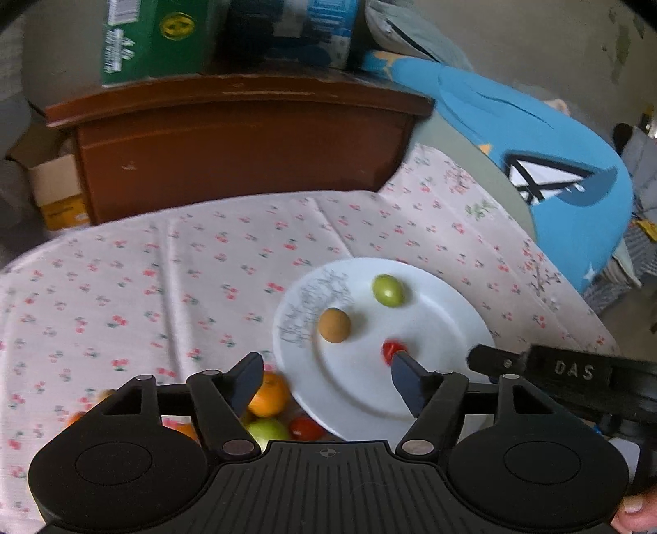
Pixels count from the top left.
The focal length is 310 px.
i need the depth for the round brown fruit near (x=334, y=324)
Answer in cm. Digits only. 24.6
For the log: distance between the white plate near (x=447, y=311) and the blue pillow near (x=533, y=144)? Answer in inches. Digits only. 8.4
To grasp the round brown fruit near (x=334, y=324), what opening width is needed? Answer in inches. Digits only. 1.1
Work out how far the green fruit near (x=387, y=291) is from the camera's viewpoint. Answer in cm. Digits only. 28.2
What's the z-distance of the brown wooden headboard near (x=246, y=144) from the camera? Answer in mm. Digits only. 333
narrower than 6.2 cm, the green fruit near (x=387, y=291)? Yes
